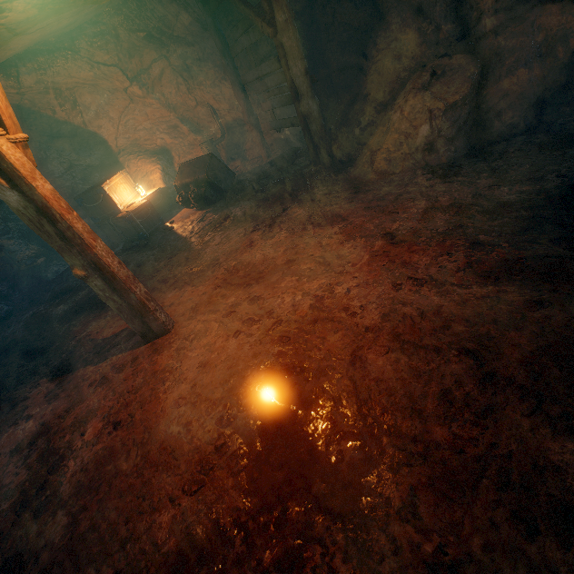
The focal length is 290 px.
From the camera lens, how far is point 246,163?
35.9ft

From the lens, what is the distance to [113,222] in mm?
8987

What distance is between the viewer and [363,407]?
240 cm

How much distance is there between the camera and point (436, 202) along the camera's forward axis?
13.8 ft

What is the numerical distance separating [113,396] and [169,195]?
335 inches

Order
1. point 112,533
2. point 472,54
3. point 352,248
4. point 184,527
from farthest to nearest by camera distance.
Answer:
point 472,54 → point 352,248 → point 112,533 → point 184,527

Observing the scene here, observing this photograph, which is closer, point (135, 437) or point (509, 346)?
point (509, 346)

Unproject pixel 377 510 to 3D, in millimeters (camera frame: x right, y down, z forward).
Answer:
(580, 1434, 1861)

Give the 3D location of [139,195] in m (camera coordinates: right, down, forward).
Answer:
(-5.16, -3.20, 10.20)

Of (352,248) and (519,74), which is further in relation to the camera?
(519,74)

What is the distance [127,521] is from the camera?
2.44 meters

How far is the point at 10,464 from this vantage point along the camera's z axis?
11.7 feet

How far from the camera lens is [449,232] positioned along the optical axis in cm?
363

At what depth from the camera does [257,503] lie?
7.09 ft

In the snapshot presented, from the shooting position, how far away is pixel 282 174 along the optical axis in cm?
831

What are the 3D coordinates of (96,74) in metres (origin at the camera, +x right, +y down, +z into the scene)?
(-6.00, -6.70, 9.19)

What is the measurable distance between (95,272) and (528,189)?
224 inches

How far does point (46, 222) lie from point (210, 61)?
928 centimetres

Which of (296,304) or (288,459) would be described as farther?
(296,304)

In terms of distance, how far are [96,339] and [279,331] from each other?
378cm

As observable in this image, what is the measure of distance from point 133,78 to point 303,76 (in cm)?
675

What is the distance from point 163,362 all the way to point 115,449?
1.09 meters

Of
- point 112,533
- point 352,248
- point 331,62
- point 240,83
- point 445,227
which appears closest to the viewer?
point 112,533
